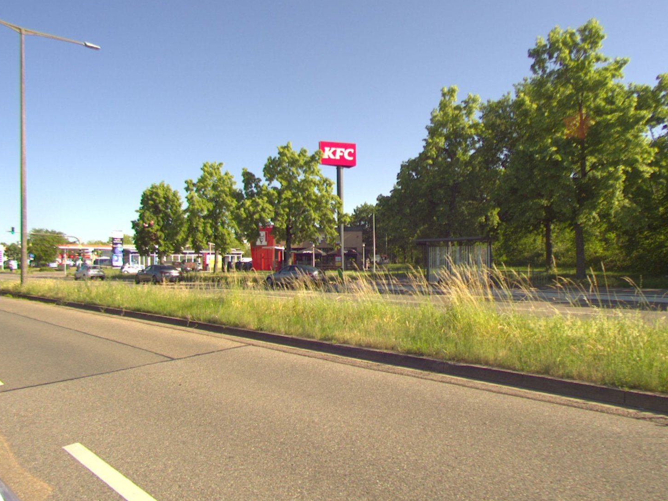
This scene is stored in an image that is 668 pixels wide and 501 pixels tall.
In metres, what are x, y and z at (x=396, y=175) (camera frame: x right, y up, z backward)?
(4.45, 5.17, -32.19)

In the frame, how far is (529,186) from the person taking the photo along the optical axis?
2205 cm

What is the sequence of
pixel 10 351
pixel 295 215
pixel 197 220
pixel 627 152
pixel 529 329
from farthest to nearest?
pixel 197 220 → pixel 295 215 → pixel 627 152 → pixel 10 351 → pixel 529 329

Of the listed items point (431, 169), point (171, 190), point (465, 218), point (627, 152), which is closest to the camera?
point (627, 152)

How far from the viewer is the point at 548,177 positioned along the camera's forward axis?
21.2 meters

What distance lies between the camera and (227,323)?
9275 millimetres

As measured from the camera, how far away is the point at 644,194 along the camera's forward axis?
89.7ft

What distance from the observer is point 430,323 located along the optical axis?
24.7ft

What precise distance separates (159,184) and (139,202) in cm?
320

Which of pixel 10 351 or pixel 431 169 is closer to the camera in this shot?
pixel 10 351

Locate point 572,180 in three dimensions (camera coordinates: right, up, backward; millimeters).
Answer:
(11010, 3156, -20709)

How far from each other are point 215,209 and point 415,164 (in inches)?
994

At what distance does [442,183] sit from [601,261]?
1742 cm

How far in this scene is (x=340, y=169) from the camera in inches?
2074

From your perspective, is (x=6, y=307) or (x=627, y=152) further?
(x=627, y=152)

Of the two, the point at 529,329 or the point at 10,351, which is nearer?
the point at 529,329

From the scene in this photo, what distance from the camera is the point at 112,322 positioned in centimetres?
1129

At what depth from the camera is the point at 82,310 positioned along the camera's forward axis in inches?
563

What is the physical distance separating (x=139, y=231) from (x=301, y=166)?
2884cm

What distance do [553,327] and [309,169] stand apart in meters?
34.8

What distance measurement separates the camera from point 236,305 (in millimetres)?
10691

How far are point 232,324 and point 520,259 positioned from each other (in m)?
46.3

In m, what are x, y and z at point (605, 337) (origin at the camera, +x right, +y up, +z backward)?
(3.50, -1.09, -5.72)
